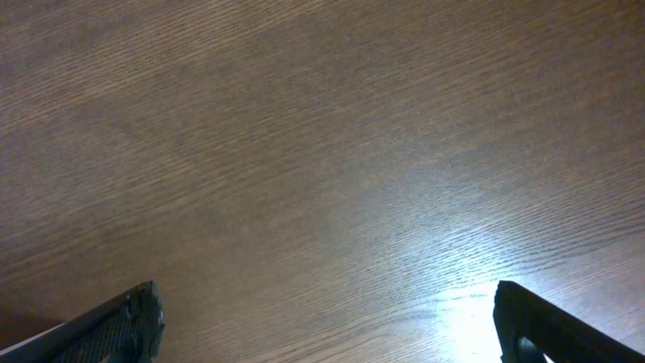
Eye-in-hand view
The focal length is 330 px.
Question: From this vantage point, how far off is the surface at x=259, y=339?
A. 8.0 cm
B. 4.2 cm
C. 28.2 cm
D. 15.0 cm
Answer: C

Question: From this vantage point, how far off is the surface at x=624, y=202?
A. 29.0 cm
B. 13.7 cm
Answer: A

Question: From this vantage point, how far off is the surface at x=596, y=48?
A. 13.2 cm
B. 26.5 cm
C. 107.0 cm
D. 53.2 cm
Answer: B

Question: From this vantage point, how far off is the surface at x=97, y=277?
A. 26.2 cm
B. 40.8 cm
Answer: A

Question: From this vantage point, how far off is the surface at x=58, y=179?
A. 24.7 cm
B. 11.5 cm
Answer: A

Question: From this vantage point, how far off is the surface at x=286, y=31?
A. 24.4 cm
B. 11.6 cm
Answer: A

